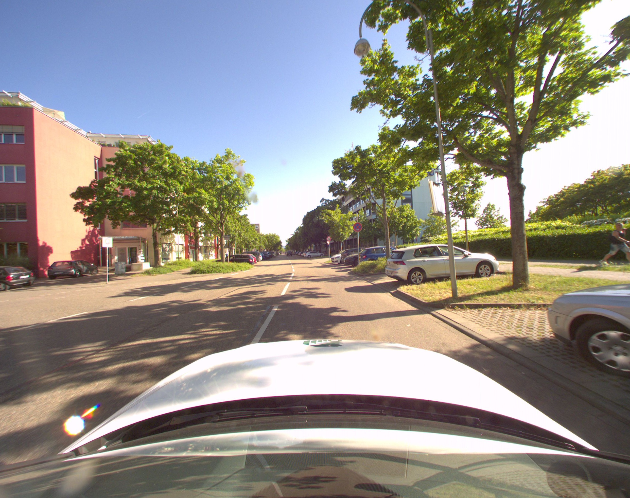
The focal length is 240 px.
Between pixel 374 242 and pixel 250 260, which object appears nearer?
pixel 250 260

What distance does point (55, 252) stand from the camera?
76.1 feet

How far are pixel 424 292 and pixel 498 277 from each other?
300 cm

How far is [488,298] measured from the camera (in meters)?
5.81

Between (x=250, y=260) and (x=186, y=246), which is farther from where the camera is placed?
(x=186, y=246)

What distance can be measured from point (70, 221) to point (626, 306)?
119 ft

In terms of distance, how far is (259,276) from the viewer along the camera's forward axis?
1517 centimetres

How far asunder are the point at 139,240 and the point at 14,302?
1902cm

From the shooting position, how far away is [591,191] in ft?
68.6

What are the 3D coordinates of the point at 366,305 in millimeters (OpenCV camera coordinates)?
(1391, 1485, 6347)

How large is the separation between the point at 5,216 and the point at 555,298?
1404 inches

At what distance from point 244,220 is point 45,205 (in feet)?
99.6

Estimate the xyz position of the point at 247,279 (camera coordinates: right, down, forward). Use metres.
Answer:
(-3.92, 1.72, 13.93)

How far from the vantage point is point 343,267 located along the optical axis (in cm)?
1943

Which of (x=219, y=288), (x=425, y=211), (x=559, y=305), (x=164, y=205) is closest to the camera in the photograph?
(x=559, y=305)

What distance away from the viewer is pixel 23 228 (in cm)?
2152

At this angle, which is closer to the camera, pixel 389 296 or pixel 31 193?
pixel 389 296

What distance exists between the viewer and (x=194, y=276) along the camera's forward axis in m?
17.8

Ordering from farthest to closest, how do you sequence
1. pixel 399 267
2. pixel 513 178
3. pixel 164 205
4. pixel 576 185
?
pixel 576 185 > pixel 164 205 > pixel 399 267 > pixel 513 178

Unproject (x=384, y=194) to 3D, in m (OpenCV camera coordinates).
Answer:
(4.41, -3.39, 15.00)

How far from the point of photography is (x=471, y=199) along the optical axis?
1315 centimetres

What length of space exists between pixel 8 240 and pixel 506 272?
1396 inches

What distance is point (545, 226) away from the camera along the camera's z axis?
17.6m
